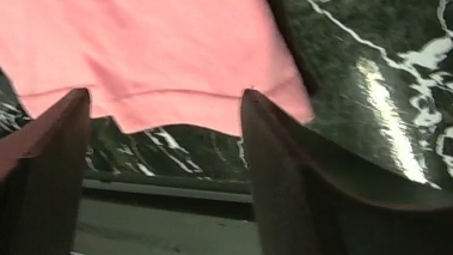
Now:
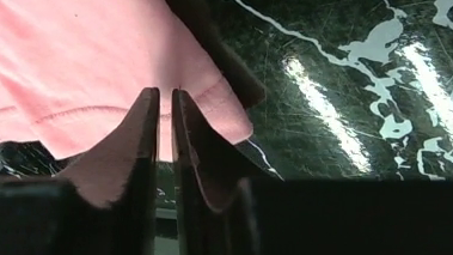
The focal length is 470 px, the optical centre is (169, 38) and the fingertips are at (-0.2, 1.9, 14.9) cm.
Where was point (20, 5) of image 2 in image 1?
[129, 1]
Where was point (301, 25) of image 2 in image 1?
[374, 37]
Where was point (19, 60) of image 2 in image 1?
[111, 45]
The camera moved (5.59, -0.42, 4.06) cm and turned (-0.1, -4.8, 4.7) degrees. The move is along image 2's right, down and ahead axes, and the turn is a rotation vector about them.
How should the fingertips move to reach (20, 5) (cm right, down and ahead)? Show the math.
Same point in image 1: (129, 1)
Lens distortion: small
With the camera's turn undone = (129, 1) rotated by (0.1, 4.8, -4.7) degrees = (166, 2)
Shift in x = 166 - 20 = 146 px
Pixels from centre = 166 - 169 = -3 px
Depth = (focal length * move right - pixels from centre * move ahead) / shift = (470 * 5.59 - (-3) * 4.06) / 146 = (2627.3 - (-12.18)) / 146 = 2639.48 / 146 = 18.1 cm
Right of the camera = (x - centre x) * depth / focal length = (20 - 169) * 18.1 / 470 = -5.7 cm
Down from the camera = (y - centre y) * depth / focal length = (5 - 38) * 18.1 / 470 = -1.3 cm
Offset = (right, down, depth) - fingertips = (-5.7, -1.3, 18.1) - (-0.2, 1.9, 14.9) = (-5.5, -3.2, 3.2) cm
Between the fingers? no
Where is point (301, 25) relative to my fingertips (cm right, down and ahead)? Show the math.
Same point in image 1: (374, 37)
Lens distortion: small
With the camera's turn undone = (374, 37) rotated by (0.1, 4.8, -4.7) degrees = (422, 17)
Shift in x = 422 - 301 = 121 px
Pixels from centre = 422 - 169 = 253 px
Depth = (focal length * move right - pixels from centre * move ahead) / shift = (470 * 5.59 - 253 * 4.06) / 121 = (2627.3 - 1027.18) / 121 = 1600.12 / 121 = 13.2 cm
Right of the camera = (x - centre x) * depth / focal length = (301 - 169) * 13.2 / 470 = 3.7 cm
Down from the camera = (y - centre y) * depth / focal length = (25 - 38) * 13.2 / 470 = -0.4 cm
Offset = (right, down, depth) - fingertips = (3.7, -0.4, 13.2) - (-0.2, 1.9, 14.9) = (3.9, -2.3, -1.7) cm
Between the fingers? no
